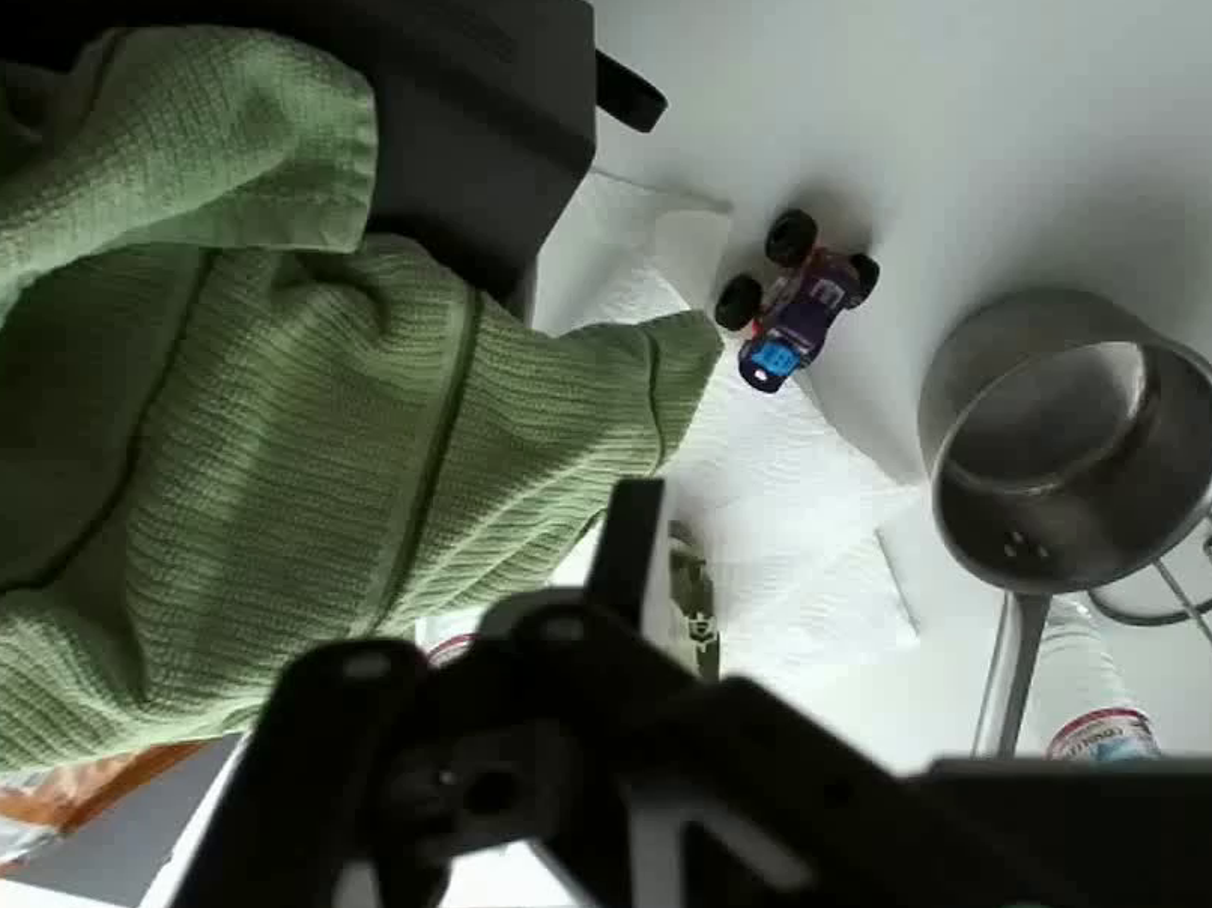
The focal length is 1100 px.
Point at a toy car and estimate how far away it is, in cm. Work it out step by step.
Position in the image: (829, 280)
Edge pixels: (738, 368), (829, 250)
Size in pixels = √((829 - 738)² + (368 - 250)²) = 149 px
Physical size ≈ 7.0 cm
Depth = focal length · physical size / size in pixels = 1100 · 7.0 / 149 = 51.7 cm
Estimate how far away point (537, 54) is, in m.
0.343
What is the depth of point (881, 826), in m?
0.080
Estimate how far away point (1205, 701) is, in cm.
76.0
